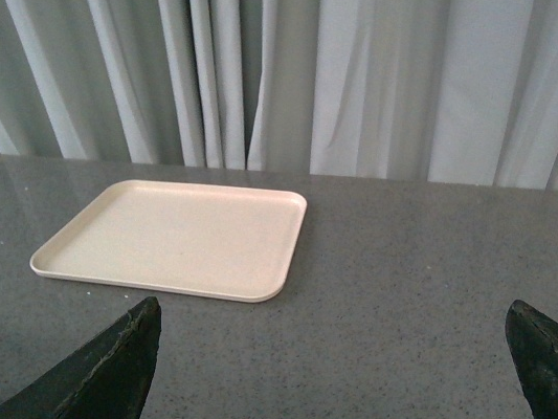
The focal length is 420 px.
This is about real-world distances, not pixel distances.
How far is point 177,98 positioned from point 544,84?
1.718 ft

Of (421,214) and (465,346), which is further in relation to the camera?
(421,214)

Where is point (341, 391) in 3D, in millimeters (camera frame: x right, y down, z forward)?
(54, 155, 348)

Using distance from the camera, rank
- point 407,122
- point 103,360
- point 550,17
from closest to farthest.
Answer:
point 103,360 < point 550,17 < point 407,122

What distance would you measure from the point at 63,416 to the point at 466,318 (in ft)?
1.38

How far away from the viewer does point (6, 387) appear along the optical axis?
0.37 metres

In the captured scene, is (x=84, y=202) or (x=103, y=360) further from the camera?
(x=84, y=202)

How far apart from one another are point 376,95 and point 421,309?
0.32 m

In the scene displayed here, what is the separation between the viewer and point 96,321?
16.86 inches

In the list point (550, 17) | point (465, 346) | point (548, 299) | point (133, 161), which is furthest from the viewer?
point (133, 161)

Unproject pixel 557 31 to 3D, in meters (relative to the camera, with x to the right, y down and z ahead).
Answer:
(0.339, -0.216, 0.490)

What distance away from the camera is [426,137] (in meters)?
0.64

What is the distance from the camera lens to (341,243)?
0.53 meters

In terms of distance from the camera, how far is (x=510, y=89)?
53.7 centimetres

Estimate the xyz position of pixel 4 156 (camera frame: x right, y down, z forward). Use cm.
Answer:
(-50.8, -9.8, 79.5)

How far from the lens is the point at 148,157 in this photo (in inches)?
29.45

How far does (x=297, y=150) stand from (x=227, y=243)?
0.24m

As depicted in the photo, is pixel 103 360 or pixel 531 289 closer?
pixel 103 360

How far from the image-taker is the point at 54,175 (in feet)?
2.38

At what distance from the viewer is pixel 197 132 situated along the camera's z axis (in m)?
0.70

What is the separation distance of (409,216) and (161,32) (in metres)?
0.46

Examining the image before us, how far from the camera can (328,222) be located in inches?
22.48

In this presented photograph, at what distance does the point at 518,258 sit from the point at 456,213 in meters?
0.11
